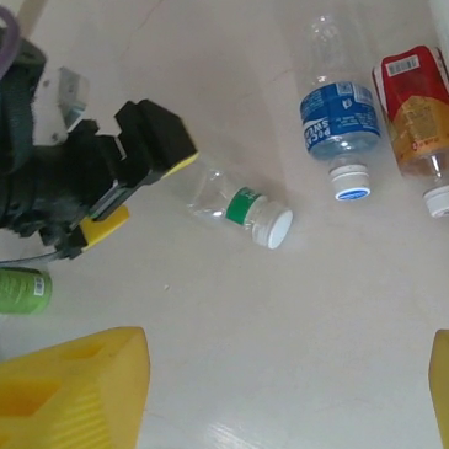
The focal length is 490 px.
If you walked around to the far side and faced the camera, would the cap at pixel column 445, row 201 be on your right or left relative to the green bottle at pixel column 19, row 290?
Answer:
Left.
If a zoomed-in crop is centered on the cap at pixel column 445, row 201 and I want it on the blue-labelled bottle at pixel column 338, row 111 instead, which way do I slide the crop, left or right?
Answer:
Left.
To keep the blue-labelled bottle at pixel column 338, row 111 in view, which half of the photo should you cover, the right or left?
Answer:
Left.
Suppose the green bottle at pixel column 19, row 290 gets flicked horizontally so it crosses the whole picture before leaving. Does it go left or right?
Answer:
Right.
